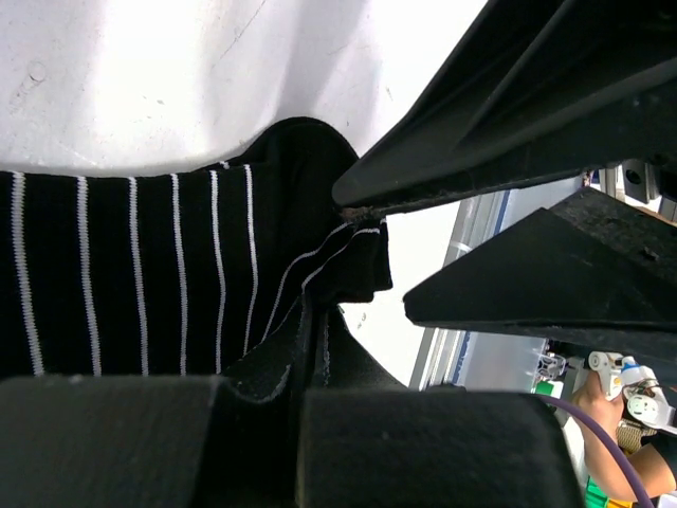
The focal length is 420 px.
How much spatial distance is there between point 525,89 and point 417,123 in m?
0.028

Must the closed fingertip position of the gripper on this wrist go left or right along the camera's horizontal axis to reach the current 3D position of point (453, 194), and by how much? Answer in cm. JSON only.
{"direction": "right", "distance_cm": 3.2}

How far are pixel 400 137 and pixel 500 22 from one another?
3.8cm

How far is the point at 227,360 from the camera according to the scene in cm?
13.6

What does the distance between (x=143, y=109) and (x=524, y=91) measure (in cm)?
9.1

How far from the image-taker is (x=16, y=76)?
0.082 metres

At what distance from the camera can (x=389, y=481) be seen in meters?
0.029

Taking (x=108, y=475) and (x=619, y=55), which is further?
(x=619, y=55)

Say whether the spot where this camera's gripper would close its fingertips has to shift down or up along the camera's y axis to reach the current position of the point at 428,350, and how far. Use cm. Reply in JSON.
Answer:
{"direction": "down", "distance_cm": 4.9}

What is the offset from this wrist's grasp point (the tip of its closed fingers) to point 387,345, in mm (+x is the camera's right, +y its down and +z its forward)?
(35, 34, 91)

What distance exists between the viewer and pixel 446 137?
0.326ft

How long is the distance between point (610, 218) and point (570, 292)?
0.095ft

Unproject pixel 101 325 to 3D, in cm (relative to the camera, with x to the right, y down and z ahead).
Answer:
(-5.8, 1.7, 10.2)

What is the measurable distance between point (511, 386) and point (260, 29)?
560 mm

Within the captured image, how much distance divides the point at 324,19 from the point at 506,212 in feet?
0.835

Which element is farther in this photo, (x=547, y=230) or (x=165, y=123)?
(x=547, y=230)

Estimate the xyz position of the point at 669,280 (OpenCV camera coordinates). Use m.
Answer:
(0.084, 0.006, 0.103)

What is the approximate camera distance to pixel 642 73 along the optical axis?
2.56 inches

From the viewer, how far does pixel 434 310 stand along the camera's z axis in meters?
0.136

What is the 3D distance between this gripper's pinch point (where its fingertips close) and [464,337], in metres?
0.224

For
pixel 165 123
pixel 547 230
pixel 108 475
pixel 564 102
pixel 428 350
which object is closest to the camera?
pixel 108 475

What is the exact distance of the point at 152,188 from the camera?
0.343ft

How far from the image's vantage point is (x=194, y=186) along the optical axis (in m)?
0.113

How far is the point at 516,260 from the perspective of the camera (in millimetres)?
131

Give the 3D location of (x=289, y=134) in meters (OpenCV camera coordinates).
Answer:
(-0.016, -0.041, 0.138)

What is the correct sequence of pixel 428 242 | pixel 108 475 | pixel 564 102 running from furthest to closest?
pixel 428 242 > pixel 564 102 > pixel 108 475

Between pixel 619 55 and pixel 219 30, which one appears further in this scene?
pixel 219 30
